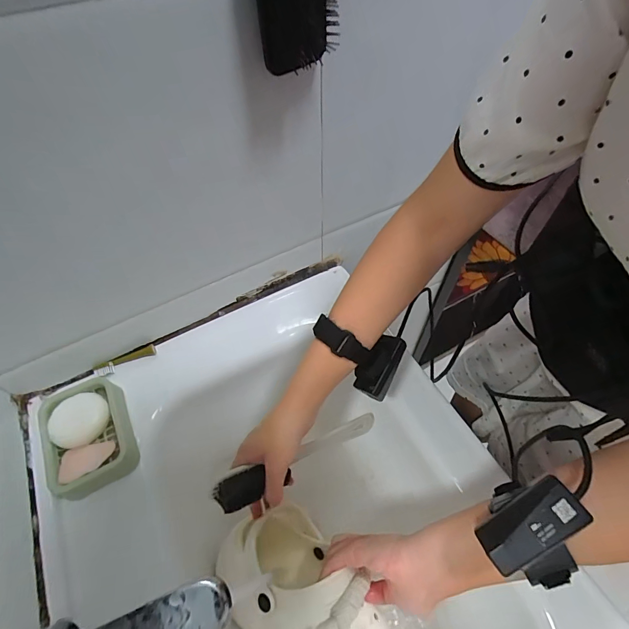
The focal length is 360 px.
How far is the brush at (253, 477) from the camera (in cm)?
42.0
